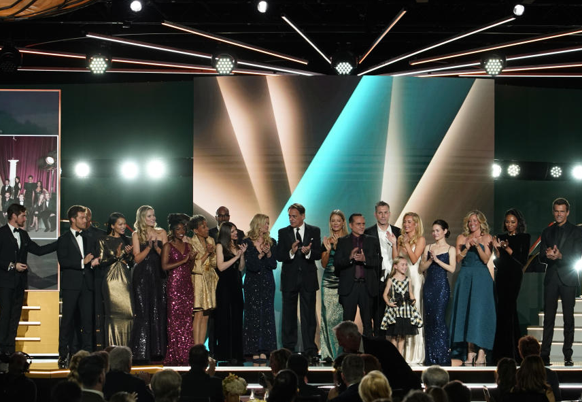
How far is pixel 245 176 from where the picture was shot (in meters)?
21.3

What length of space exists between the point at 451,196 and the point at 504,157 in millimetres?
3141

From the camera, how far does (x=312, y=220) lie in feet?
69.1

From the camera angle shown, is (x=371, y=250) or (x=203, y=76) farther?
(x=203, y=76)

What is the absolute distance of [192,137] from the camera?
24423mm

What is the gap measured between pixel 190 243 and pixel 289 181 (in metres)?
3.36

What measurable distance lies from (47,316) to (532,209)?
6.98m

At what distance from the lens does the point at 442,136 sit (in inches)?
849

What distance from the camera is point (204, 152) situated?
2142cm

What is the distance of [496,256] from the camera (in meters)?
18.4

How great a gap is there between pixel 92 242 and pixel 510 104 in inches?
321

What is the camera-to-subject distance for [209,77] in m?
21.5

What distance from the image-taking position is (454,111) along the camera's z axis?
70.8 ft

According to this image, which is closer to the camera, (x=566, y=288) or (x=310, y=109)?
(x=566, y=288)

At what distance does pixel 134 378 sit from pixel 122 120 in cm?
1336

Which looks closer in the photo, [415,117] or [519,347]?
[519,347]

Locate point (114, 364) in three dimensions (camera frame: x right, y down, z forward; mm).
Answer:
(-1142, 1056, 11242)

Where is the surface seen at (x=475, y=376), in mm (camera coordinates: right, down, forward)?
(1803, 1713, 16967)

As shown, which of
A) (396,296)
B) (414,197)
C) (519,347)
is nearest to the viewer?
(519,347)

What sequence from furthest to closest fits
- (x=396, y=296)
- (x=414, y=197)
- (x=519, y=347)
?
(x=414, y=197), (x=396, y=296), (x=519, y=347)

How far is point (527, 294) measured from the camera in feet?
77.7

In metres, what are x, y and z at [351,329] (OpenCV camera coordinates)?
(0.42, 0.91, 12.25)

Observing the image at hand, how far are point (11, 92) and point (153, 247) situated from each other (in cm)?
554
